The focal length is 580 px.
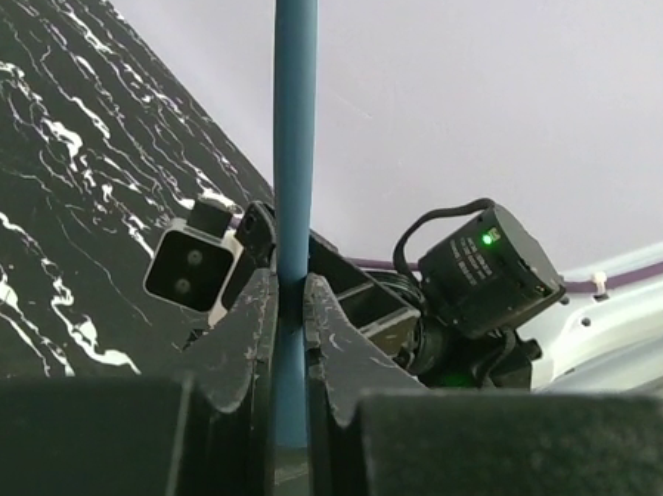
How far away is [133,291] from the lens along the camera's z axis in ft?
1.517

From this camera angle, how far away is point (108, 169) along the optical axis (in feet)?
1.721

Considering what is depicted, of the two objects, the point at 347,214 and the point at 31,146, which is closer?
the point at 31,146

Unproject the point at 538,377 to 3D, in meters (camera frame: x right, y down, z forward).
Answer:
(0.128, 0.080, 0.368)

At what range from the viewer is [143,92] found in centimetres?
64.9

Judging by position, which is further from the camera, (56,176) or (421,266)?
(56,176)

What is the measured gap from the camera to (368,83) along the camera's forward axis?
73.0cm

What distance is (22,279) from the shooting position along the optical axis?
1.270ft

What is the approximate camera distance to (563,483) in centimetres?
3.2

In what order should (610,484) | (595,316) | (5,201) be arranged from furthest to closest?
(5,201) → (595,316) → (610,484)

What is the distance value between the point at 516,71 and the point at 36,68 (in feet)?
1.740

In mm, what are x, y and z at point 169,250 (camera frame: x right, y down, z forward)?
(-89, 1, 312)

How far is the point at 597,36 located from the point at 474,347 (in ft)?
1.603

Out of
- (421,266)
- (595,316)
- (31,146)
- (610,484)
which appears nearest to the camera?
(610,484)

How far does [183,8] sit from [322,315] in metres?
0.740

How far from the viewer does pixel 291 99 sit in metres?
0.118

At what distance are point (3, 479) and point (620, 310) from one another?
1.311ft

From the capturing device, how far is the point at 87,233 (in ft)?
1.501

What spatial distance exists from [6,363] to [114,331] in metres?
0.088

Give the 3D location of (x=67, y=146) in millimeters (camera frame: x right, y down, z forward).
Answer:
(-236, -90, 497)

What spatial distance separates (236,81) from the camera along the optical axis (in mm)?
762

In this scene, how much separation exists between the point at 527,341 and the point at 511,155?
0.419 m
